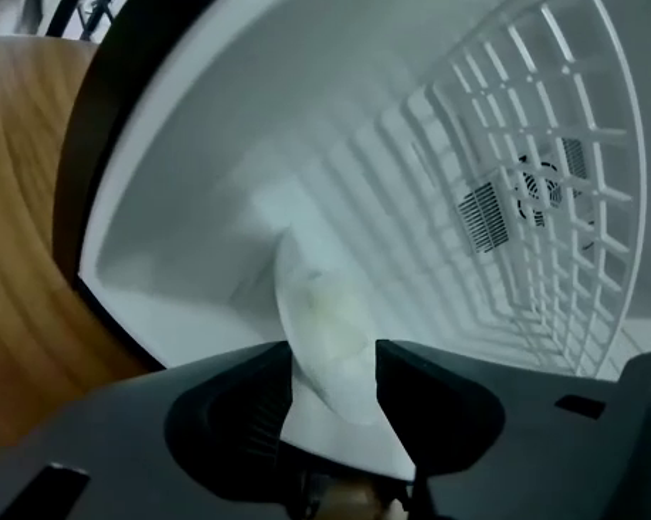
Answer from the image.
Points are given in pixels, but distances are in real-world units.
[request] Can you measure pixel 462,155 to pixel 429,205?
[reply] ~6.5 centimetres.
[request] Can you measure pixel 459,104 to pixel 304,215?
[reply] ~20.3 centimetres.
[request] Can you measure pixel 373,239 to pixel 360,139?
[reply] ~11.3 centimetres.
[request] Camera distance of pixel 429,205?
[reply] ~21.9 centimetres.
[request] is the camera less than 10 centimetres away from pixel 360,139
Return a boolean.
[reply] False
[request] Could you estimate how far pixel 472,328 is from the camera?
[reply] ~29.7 centimetres.
